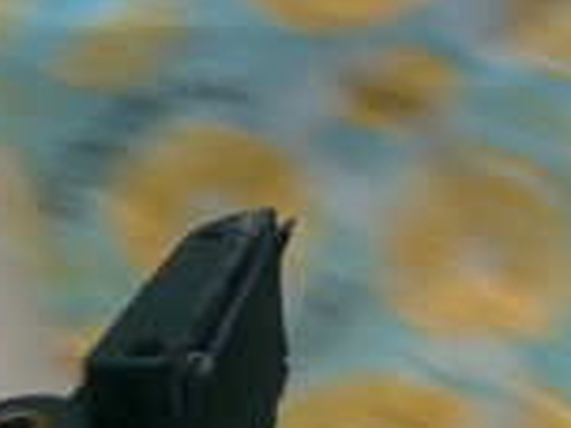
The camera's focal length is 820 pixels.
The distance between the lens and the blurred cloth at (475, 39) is 22 centimetres.
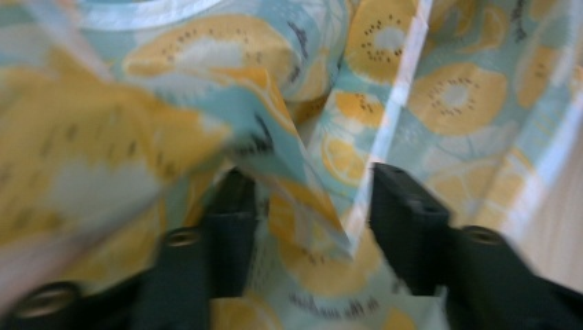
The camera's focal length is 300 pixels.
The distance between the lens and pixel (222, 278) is 8 centimetres.
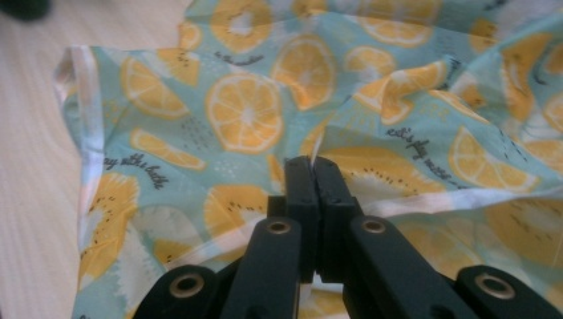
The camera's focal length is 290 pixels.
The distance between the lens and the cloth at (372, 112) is 17 centimetres.
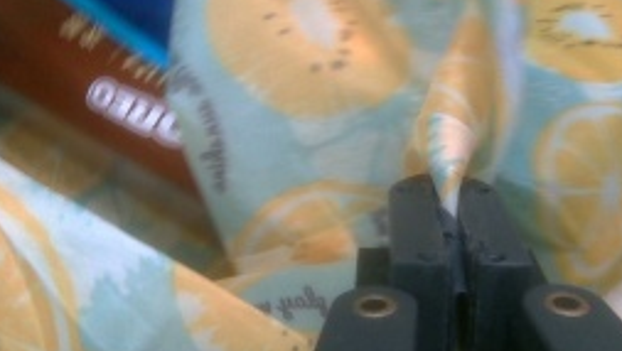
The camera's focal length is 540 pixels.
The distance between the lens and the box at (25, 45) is 19 centimetres.
